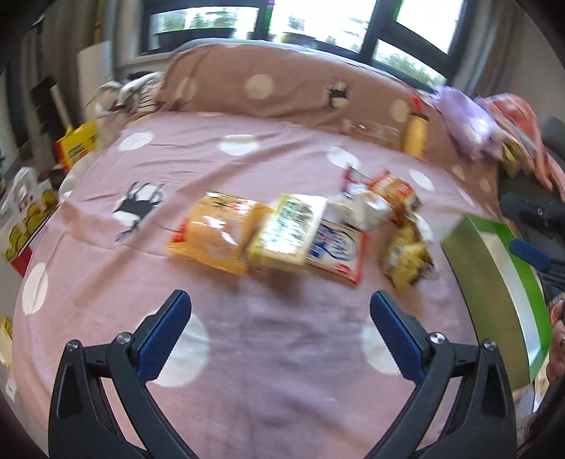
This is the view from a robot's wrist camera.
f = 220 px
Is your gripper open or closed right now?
Open, with fingers spread apart.
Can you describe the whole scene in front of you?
I'm looking at a surface covered with a pink, dotted cloth, with several colorful packets grouped in the middle and a yellow bottle farther back. There is a green box-like object with a pale inside on the right, and more bags and cloth items are around the edges. Windows at the back let in daylight.
I'd like the distance from the camera to the orange bag near (212, 233).
roughly 18.6 cm
